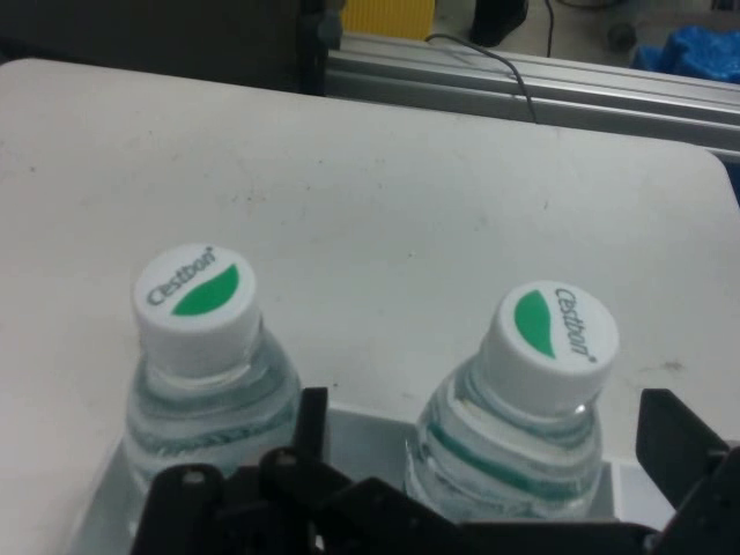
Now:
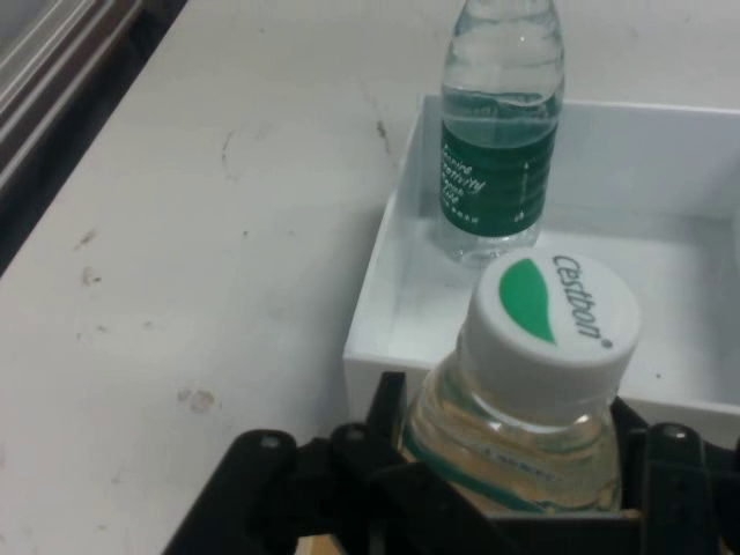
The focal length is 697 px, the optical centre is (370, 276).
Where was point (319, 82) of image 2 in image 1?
[84, 257]
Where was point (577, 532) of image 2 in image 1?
on the gripper
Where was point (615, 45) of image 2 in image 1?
[461, 234]
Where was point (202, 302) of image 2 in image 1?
out of view
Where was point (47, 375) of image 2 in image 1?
out of view
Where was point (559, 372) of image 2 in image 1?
moved
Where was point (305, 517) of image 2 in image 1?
moved
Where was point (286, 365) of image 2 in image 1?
out of view
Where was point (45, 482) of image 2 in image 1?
out of view
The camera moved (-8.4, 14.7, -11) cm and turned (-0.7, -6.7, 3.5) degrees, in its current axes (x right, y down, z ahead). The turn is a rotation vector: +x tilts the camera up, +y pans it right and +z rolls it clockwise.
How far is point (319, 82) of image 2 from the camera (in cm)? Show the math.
Same point in image 1: (84, 257)
Lens distortion: small
With the camera's turn undone = (84, 257) rotated by (0.7, 6.7, -3.5) degrees = (174, 264)
Parallax in y = 264 − 82 = 182 px
Pixels from centre = 264 − 276 = -12 px
Depth = (focal length × move down − pixels from centre × move ahead) / parallax = (697 × 14.7 − (-12) × (-11)) / 182 = (10245.9 − 132) / 182 = 10113.9 / 182 = 55.6 cm
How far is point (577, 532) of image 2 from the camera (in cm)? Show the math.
Same point in image 1: it moves with the camera, so can't triangulate
Depth by eye ≈ 10.7 cm
